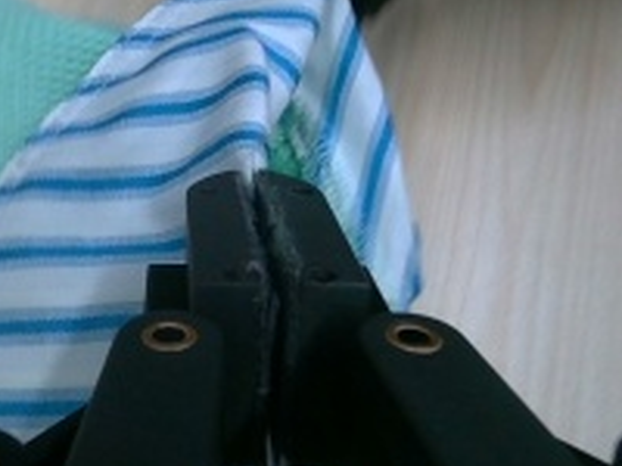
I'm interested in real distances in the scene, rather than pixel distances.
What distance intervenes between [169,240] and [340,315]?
69mm

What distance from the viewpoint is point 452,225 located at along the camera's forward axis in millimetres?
194

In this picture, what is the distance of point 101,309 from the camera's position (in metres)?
0.141

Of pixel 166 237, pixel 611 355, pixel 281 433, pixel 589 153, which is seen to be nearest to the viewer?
pixel 281 433

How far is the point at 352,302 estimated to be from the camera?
8.0 centimetres

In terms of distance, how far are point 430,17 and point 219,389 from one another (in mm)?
183

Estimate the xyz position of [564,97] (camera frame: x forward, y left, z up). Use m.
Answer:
(0.218, -0.075, 0.041)

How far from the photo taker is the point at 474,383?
69 millimetres

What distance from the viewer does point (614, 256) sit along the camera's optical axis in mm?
201

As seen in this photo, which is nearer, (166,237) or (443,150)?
(166,237)

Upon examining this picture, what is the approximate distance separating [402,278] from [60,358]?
8.4 centimetres

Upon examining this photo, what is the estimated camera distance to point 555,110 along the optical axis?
0.216 meters

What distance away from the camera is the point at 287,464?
0.084 m

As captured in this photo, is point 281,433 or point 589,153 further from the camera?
point 589,153

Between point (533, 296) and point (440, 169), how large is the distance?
4.2cm

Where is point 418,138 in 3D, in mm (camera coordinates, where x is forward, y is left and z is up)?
(202, -30, 28)

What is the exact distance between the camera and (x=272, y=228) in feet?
0.302

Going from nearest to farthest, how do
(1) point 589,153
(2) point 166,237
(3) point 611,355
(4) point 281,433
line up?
1. (4) point 281,433
2. (2) point 166,237
3. (3) point 611,355
4. (1) point 589,153

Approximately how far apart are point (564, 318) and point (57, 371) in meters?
0.130

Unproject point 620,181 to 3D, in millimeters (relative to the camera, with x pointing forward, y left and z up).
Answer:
(211, -87, 15)

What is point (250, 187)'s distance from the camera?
109mm

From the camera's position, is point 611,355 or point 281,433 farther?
point 611,355

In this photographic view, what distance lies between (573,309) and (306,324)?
0.133 metres
